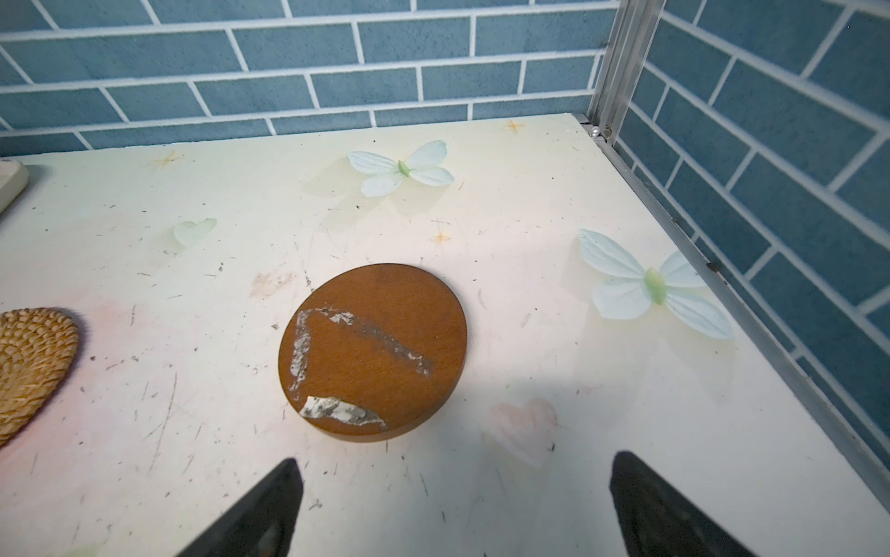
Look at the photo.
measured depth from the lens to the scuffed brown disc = 0.183 meters.
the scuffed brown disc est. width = 0.109 meters.
